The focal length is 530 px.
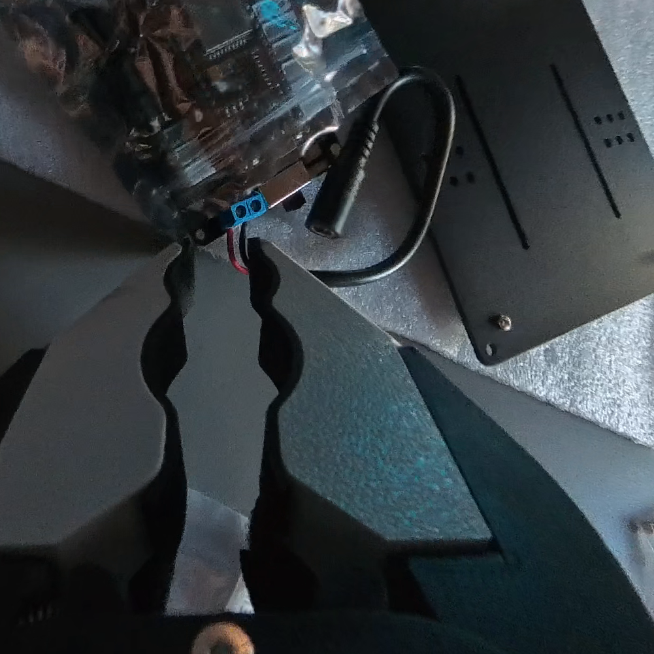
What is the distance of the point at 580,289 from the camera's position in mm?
212

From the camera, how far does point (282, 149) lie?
13.7 cm

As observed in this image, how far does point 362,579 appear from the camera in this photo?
0.209ft

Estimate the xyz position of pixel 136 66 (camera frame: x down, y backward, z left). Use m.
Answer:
(-0.065, -0.120, 0.048)

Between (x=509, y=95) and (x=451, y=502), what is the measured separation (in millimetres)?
186

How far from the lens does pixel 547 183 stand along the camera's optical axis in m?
0.214

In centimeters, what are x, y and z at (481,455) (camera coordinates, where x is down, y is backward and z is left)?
(1.8, -8.2, -2.0)

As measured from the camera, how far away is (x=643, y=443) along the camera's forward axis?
0.225m

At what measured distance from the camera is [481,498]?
0.249 ft

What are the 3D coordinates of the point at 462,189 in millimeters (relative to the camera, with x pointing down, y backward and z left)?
(-49, -193, -45)

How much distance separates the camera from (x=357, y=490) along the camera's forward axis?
7.4 centimetres

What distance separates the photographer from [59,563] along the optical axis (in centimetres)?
6.0

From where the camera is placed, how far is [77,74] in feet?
0.395
